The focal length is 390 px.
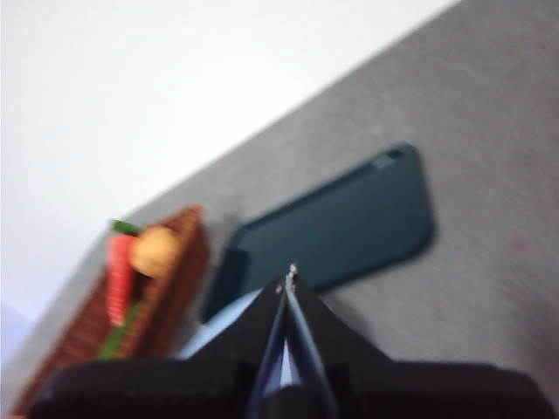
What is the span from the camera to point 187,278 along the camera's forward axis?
1.596 ft

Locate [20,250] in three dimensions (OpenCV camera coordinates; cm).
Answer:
(-76.6, 12.3, 113.9)

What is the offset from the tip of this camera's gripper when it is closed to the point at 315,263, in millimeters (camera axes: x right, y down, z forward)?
(28, 24, 260)

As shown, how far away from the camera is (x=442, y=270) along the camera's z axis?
290 millimetres

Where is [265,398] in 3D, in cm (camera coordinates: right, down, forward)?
(-0.4, 3.6, 7.5)

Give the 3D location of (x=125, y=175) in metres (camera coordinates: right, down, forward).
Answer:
(-0.387, -0.078, 0.948)

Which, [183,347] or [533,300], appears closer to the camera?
[533,300]

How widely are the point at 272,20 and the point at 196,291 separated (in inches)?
18.60

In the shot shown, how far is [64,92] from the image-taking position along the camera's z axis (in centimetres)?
81.9

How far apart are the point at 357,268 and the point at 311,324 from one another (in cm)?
25.1

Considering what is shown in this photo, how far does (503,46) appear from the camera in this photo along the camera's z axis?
0.45 m

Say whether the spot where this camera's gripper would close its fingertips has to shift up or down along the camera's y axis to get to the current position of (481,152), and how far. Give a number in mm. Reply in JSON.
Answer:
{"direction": "up", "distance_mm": 79}

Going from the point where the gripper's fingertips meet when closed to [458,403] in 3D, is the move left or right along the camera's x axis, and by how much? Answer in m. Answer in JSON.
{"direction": "right", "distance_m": 0.022}

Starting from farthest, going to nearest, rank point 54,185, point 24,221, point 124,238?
point 24,221 → point 54,185 → point 124,238

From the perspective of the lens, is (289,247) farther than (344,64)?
No

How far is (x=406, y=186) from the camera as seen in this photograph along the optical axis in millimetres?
378

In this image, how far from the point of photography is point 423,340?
0.26 metres

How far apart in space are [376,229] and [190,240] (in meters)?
0.24

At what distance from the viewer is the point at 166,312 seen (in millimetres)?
445

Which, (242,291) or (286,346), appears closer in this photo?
(286,346)

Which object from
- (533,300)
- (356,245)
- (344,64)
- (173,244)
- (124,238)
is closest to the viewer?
(533,300)

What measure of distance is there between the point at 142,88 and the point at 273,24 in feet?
0.98

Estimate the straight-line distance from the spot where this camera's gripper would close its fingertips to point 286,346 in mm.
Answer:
14

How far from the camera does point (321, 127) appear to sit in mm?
624

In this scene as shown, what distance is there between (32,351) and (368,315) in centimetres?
73.3

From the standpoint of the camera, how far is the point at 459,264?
11.17 inches

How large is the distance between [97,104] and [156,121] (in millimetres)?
125
